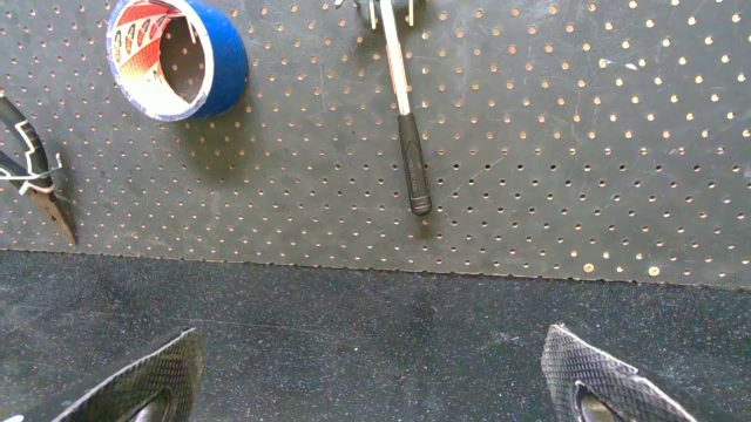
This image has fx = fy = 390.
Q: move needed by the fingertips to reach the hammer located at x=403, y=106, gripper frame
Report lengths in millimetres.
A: right 18, up 6, forward 233
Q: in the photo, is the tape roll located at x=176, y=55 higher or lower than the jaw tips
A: higher
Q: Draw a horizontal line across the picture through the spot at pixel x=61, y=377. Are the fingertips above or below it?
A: above
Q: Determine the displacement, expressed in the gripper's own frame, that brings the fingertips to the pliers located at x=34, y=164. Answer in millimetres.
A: left 334, down 58, forward 269
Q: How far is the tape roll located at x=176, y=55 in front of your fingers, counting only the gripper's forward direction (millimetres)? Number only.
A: 276
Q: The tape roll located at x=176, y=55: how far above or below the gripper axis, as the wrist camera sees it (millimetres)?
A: up 39
